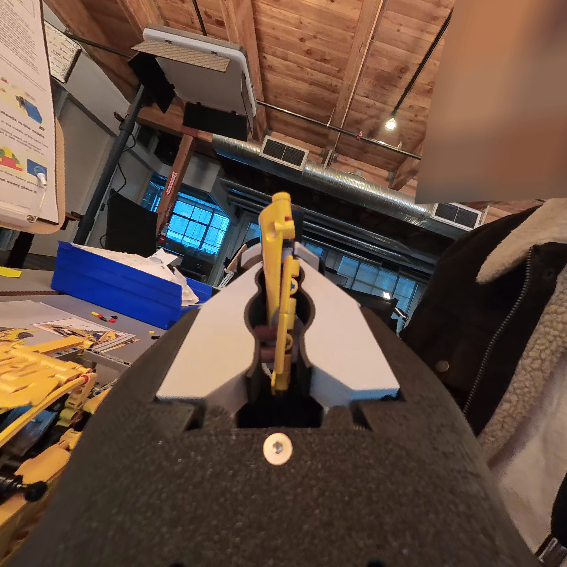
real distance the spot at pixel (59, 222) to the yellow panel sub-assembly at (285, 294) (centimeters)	53.1
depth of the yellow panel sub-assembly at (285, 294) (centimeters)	10.7
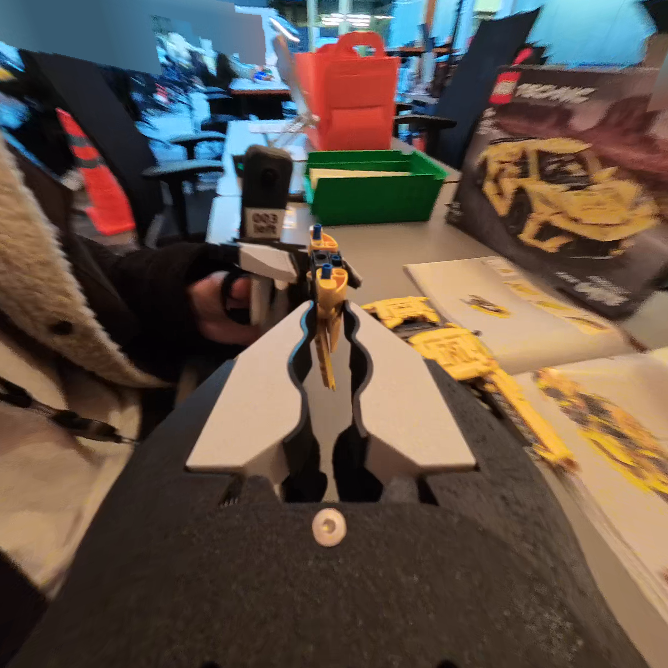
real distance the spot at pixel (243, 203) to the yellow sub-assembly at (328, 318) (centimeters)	19.1
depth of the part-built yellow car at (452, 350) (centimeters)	27.6
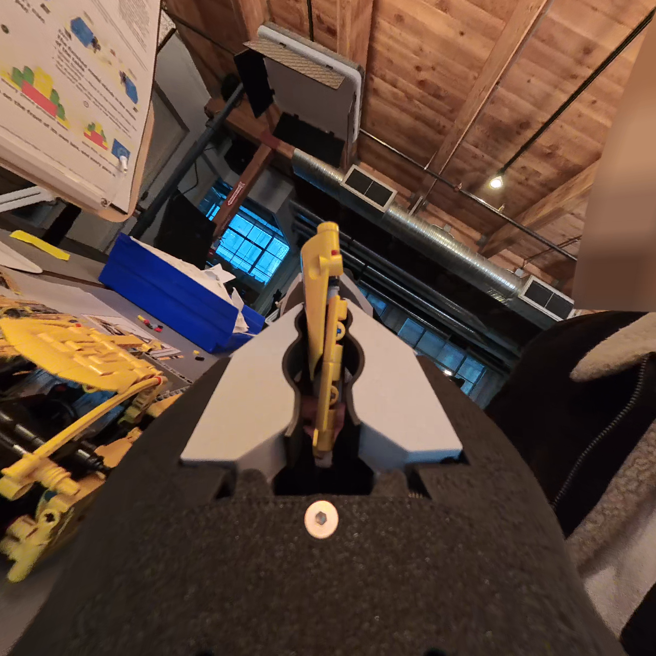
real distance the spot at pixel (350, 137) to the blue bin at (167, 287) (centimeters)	63.3
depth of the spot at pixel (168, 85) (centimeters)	383.3
